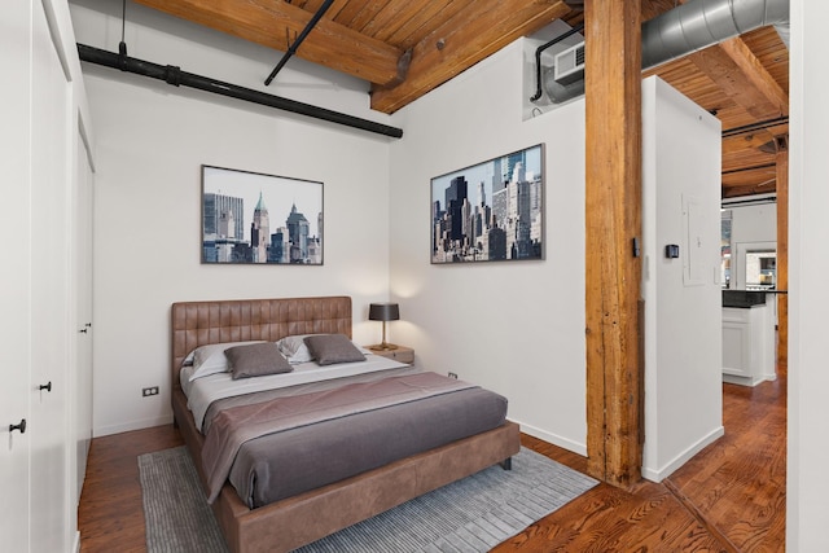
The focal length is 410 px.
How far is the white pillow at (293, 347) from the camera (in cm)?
383.3
